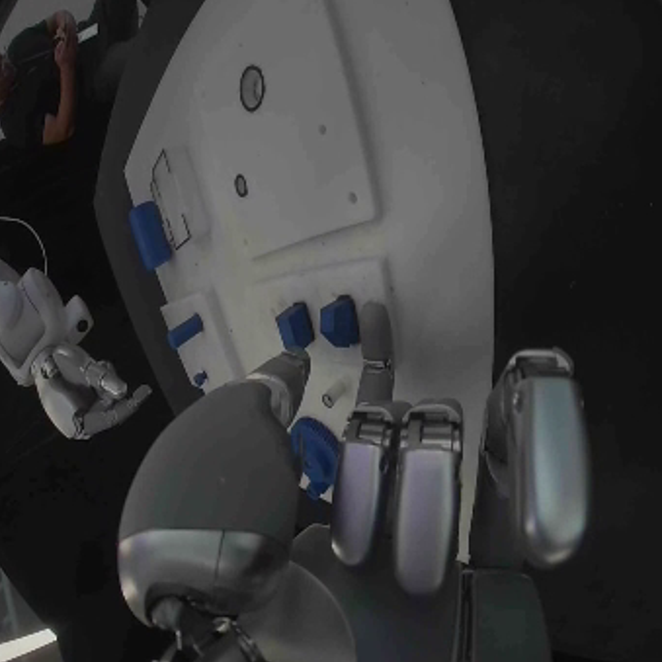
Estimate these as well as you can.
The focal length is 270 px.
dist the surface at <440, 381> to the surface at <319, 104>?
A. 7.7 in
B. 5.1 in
B.

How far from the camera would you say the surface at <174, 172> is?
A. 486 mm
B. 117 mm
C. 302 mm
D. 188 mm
D.

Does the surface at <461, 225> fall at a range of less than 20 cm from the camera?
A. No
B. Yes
B.

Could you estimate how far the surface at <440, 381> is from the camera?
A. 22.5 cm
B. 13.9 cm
B.

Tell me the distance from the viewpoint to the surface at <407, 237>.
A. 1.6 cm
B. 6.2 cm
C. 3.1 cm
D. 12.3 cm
D.

